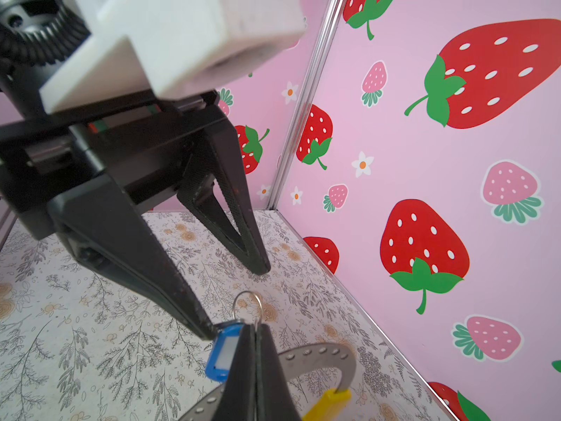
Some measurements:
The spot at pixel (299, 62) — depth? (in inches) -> 28.5 in
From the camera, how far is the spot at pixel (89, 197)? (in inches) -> 2.9 in
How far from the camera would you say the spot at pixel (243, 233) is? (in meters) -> 0.130 m
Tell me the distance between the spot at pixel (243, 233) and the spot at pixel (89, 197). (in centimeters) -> 7.3 cm
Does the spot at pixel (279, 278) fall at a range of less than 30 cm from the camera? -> No
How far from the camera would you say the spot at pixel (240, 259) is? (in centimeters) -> 14.4 cm
